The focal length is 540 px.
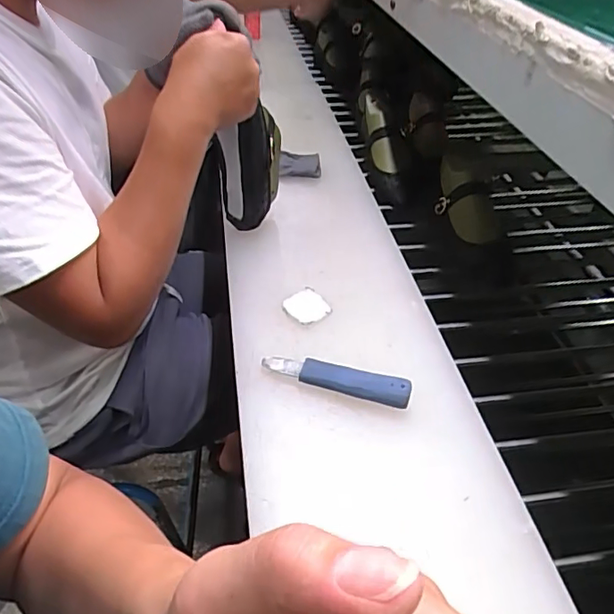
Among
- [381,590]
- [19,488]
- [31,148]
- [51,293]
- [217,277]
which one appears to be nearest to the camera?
[381,590]

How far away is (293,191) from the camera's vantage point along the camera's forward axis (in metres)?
0.893

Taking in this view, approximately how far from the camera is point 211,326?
2.744 ft

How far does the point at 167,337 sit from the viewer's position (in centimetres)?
81.7

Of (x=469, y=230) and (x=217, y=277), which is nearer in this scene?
(x=469, y=230)

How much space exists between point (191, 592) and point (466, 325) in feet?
2.116

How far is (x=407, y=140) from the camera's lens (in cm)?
102.0

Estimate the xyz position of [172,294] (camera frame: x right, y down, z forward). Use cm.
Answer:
(-21.3, -2.1, 86.5)

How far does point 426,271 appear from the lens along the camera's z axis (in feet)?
2.809

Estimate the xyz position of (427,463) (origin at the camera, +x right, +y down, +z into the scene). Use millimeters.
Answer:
(112, 146, 508)

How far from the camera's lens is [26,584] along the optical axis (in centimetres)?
33.0

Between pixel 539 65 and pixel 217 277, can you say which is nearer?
pixel 539 65

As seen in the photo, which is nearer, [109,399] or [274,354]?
[274,354]

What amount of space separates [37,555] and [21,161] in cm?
30.1

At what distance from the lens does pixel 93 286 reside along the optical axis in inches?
20.17

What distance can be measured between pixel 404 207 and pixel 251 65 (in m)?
0.469

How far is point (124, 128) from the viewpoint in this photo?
2.487 feet

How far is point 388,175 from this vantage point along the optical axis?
3.220 ft

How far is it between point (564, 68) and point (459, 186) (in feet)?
1.390

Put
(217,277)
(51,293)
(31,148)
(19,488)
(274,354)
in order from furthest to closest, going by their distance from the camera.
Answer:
(217,277) → (274,354) → (51,293) → (31,148) → (19,488)

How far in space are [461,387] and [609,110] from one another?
0.297 metres

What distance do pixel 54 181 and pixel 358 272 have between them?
0.407m

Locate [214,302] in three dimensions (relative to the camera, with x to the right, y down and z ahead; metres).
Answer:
(-0.192, -0.010, 1.131)
